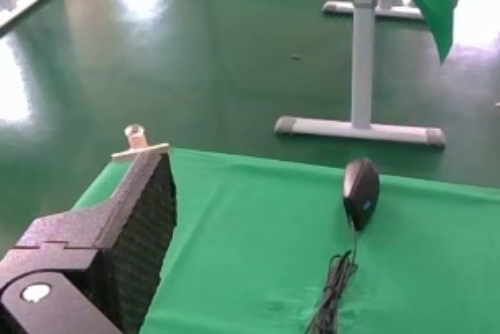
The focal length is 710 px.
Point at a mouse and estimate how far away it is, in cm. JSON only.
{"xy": [359, 178], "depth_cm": 84.5}
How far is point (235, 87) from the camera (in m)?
2.442
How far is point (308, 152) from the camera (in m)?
2.152
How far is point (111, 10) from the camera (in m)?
2.909
